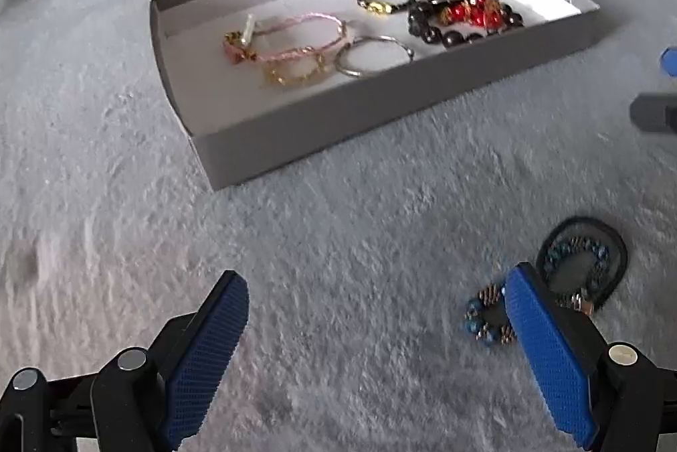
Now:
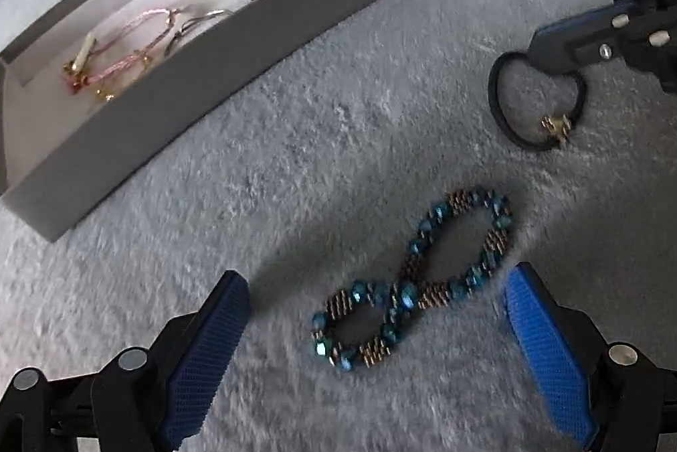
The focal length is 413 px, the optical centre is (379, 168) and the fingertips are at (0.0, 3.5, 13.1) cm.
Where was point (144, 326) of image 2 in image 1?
[314, 283]
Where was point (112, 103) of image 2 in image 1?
[309, 98]
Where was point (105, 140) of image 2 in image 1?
[295, 124]
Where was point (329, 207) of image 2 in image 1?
[485, 226]
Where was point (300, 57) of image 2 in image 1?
[462, 103]
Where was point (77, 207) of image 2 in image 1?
[251, 169]
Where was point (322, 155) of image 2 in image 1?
[481, 186]
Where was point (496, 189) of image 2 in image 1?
[601, 240]
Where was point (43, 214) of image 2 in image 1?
[225, 166]
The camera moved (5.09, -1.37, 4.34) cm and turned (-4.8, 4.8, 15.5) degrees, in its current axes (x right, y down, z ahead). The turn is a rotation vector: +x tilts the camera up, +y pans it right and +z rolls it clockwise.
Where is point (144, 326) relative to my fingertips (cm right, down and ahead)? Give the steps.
Same point in image 1: (314, 283)
Lens distortion: too large to triangulate
Depth ≈ 11.4 cm
Right of the camera ≈ -7.8 cm
Down from the camera ≈ 5.2 cm
Offset = (right, down, depth) - fingertips = (-7.8, 5.2, 11.4) - (0.0, 3.5, 13.1) = (-7.8, 1.7, -1.7) cm
Between the fingers? no
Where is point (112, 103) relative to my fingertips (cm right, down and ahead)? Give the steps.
Same point in image 1: (309, 98)
Lens distortion: too large to triangulate
Depth ≈ 12.8 cm
Right of the camera ≈ -9.9 cm
Down from the camera ≈ -2.4 cm
Offset = (right, down, depth) - fingertips = (-9.9, -2.4, 12.8) - (0.0, 3.5, 13.1) = (-9.9, -5.9, -0.3) cm
Between the fingers? no
